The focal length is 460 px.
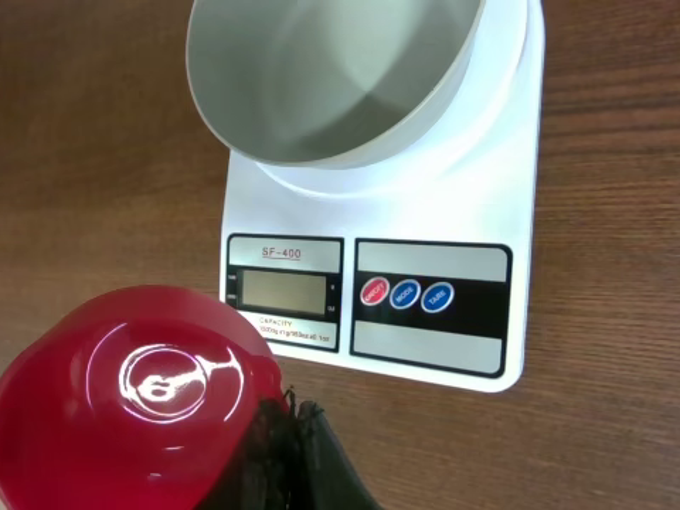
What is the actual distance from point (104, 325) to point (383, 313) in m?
0.139

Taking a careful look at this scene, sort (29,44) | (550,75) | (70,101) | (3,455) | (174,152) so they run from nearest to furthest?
(3,455)
(550,75)
(174,152)
(70,101)
(29,44)

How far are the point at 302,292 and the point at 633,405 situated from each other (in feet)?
0.479

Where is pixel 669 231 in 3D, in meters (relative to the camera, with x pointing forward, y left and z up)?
(0.194, -0.129, 0.009)

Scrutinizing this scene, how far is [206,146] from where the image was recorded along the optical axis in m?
0.290

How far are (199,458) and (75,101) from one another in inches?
13.54

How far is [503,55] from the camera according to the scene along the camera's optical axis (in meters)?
0.188

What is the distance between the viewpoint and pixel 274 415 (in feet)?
0.273

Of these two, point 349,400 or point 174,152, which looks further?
point 174,152

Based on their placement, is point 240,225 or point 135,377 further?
point 240,225

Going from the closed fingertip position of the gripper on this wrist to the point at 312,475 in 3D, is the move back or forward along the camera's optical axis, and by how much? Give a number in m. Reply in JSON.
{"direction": "back", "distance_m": 0.032}

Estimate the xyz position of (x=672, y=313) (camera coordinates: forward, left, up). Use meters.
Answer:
(0.191, -0.128, -0.023)

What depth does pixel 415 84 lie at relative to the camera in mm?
195

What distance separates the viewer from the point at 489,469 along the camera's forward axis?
8.22 inches

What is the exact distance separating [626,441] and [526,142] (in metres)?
0.125

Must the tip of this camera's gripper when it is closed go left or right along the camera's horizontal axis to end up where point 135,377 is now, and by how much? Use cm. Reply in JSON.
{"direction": "left", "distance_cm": 3.9}

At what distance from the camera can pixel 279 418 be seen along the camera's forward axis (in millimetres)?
82

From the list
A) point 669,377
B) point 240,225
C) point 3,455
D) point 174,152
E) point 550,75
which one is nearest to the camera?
point 3,455

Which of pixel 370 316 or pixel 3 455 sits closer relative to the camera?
pixel 3 455

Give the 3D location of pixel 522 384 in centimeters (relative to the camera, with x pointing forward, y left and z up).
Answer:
(20.8, -7.8, -5.6)

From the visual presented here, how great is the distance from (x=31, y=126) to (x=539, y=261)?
399 millimetres

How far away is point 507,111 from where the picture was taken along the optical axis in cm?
19.7

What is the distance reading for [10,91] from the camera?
384 mm

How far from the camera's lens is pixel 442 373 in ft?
0.674

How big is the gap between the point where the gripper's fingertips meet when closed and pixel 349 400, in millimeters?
148

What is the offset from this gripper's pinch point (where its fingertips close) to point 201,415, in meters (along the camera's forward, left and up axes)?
(0.014, 0.024, -0.004)

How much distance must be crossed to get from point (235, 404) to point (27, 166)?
367mm
